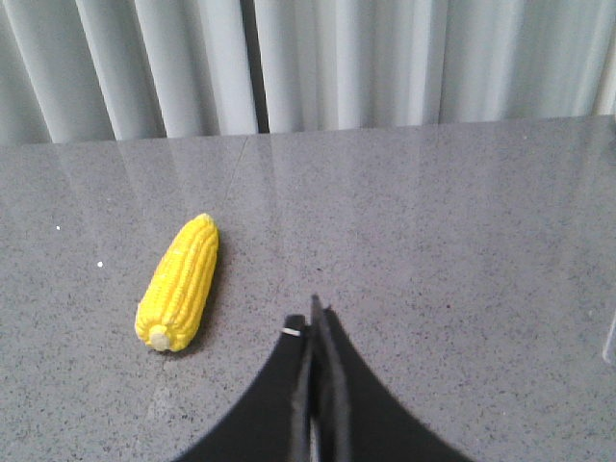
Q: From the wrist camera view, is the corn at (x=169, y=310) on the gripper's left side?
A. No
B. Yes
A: B.
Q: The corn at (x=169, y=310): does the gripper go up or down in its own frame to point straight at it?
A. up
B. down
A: B.
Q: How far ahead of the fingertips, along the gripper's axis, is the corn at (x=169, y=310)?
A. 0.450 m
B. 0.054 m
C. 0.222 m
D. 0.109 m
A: C.
